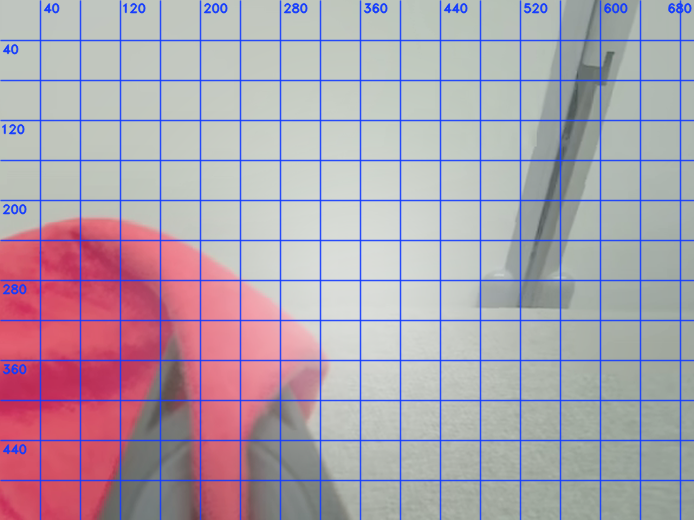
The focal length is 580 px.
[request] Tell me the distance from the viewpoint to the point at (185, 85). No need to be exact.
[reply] 645 millimeters
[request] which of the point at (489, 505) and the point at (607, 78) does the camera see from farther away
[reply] the point at (607, 78)
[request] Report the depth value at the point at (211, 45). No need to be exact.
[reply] 629 millimeters
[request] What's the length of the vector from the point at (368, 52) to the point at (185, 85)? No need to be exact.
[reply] 203 millimeters
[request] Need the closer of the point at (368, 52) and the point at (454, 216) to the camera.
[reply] the point at (368, 52)
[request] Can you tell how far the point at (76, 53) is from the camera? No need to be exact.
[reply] 613 millimeters
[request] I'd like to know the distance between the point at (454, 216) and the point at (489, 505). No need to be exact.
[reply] 517 millimeters
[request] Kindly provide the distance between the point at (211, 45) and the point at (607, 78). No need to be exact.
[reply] 431 millimeters
